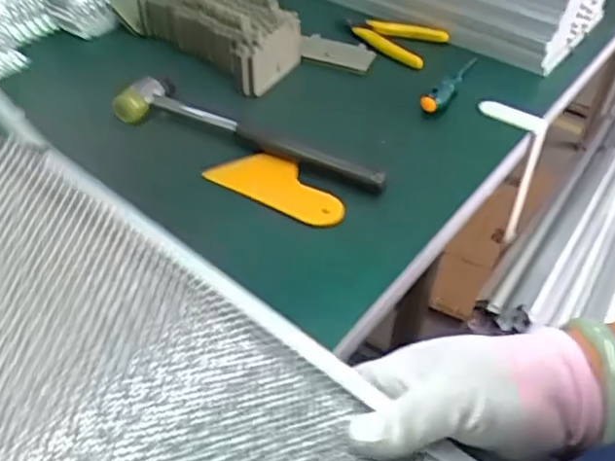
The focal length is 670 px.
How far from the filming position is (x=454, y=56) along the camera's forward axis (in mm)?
712

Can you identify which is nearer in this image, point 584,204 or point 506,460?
point 506,460

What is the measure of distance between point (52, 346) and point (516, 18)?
53.0 cm

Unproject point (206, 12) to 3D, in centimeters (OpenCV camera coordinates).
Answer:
(-9.5, -20.6, 63.9)

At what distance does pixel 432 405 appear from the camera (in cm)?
30.5

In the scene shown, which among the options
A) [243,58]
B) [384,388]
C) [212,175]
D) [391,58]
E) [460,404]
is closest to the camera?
[460,404]

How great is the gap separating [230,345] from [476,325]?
355 mm

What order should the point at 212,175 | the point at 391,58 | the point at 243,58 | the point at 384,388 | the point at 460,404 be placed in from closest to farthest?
the point at 460,404, the point at 384,388, the point at 212,175, the point at 243,58, the point at 391,58

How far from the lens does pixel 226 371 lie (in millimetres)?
343

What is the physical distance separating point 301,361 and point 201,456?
0.214 ft

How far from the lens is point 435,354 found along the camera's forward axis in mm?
335

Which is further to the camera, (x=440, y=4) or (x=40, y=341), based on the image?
(x=440, y=4)

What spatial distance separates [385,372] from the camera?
1.111 ft

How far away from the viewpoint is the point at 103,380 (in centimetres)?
33.6

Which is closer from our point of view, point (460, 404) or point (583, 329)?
point (460, 404)

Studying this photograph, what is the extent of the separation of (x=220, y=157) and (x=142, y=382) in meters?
0.28

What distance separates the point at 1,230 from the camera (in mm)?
382

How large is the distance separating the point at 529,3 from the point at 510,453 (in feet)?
1.55

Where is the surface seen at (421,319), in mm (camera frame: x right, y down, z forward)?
(230, 179, 1343)

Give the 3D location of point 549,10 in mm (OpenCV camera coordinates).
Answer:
(231, -211, 635)

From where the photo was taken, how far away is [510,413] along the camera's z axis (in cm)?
30.2

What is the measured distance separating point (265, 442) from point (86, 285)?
0.13 meters

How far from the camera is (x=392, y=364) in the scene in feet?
1.12
